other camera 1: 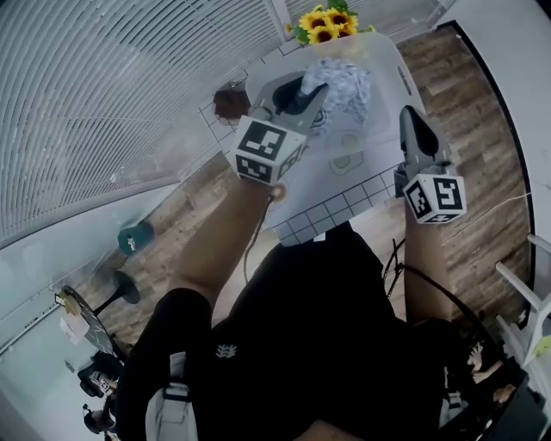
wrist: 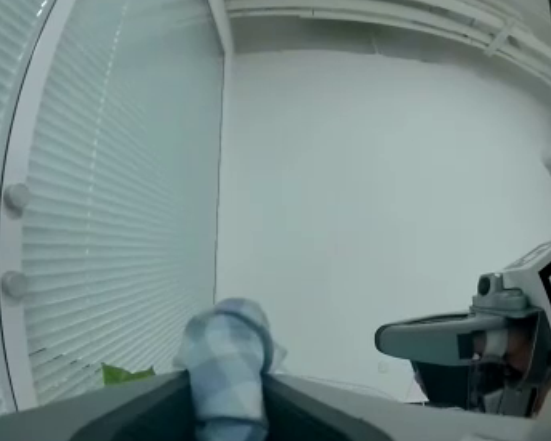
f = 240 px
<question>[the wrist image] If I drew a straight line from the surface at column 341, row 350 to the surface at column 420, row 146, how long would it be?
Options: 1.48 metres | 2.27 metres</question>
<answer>1.48 metres</answer>
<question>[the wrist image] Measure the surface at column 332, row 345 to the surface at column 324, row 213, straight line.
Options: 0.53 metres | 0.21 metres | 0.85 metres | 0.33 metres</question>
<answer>0.85 metres</answer>
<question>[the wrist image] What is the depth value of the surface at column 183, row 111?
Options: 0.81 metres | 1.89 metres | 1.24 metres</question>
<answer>0.81 metres</answer>
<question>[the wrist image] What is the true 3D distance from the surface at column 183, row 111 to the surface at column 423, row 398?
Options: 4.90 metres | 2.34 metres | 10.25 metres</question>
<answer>2.34 metres</answer>
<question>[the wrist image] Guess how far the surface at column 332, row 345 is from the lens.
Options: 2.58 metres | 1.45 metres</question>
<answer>1.45 metres</answer>
